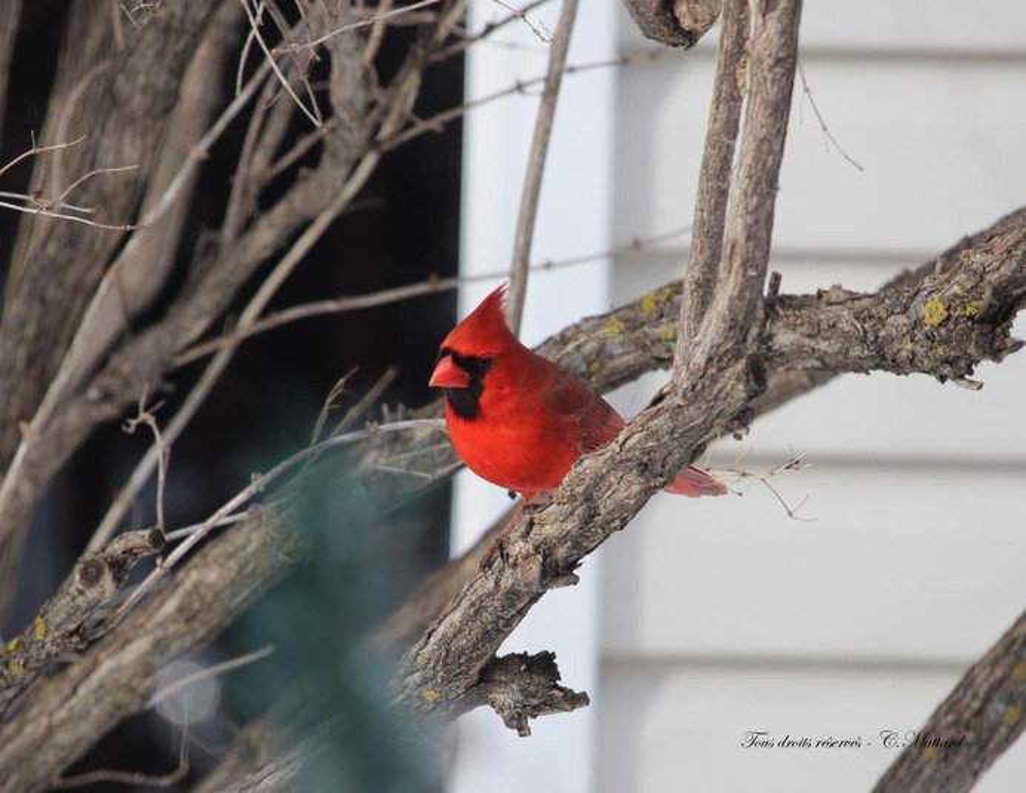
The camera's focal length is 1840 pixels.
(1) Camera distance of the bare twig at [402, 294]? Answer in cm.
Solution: 116.0 cm.
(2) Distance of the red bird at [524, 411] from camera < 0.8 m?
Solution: No.
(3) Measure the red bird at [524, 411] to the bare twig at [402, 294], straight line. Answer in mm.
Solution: 180 mm.
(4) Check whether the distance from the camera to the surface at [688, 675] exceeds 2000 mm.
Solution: No.
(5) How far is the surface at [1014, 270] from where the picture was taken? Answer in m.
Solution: 0.796 m.
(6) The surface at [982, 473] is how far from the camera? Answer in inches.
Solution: 49.8 in.
